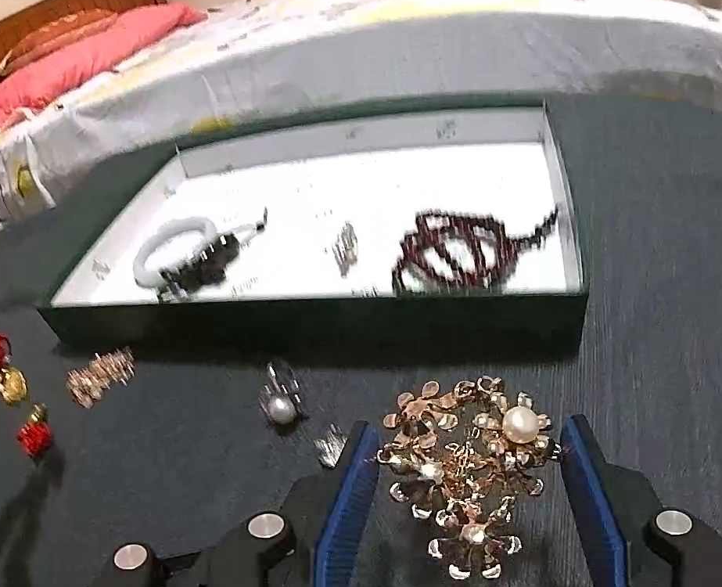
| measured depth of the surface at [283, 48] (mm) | 560 |
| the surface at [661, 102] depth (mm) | 410 |
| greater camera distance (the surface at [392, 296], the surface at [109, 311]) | surface at [109, 311] |
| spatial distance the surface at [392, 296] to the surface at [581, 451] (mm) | 110 |
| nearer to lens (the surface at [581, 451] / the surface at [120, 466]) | surface at [581, 451] |
